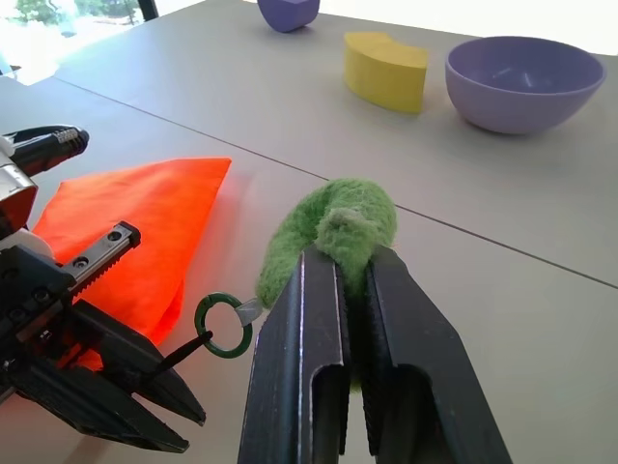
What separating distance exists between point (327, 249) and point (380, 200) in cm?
2.9

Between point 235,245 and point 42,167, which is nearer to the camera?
point 42,167

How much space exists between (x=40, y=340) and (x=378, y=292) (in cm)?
14.6

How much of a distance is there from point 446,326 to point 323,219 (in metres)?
0.03

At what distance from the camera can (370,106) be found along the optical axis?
0.41m

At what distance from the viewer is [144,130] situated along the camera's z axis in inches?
16.60

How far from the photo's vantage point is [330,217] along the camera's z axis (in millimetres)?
80

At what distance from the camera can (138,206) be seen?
0.27 m

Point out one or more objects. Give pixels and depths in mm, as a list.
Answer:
- green fuzzy tuft (328, 227): 80 mm

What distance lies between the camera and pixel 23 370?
13.9cm

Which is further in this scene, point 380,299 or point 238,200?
point 238,200

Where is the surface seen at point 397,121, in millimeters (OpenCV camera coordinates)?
(93, -111, 388)

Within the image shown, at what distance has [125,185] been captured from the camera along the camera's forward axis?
301mm

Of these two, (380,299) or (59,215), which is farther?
(59,215)

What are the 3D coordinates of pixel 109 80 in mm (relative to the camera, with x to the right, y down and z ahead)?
(-273, -210, 531)

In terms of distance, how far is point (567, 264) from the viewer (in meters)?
0.25

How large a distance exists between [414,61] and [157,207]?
0.29 m

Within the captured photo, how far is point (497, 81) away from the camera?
0.41m
